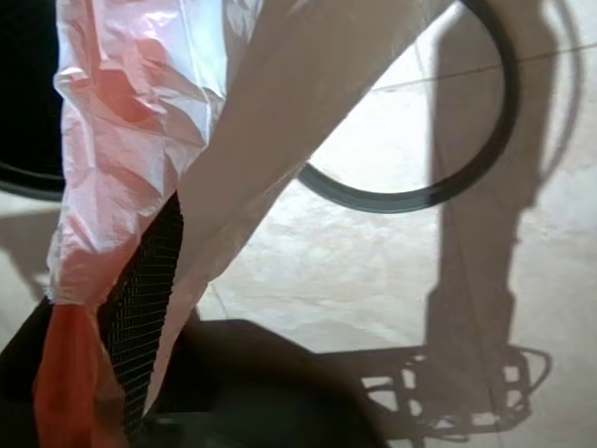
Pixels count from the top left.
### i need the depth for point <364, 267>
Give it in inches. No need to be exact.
30 inches or so.

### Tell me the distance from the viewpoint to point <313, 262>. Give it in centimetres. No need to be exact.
The depth is 77 centimetres.

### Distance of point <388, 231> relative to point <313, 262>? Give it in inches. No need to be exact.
About 4 inches apart.

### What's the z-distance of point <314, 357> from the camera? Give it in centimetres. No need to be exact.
Around 86 centimetres.

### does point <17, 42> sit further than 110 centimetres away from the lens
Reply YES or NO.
NO

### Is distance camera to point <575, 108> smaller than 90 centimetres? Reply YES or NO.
YES

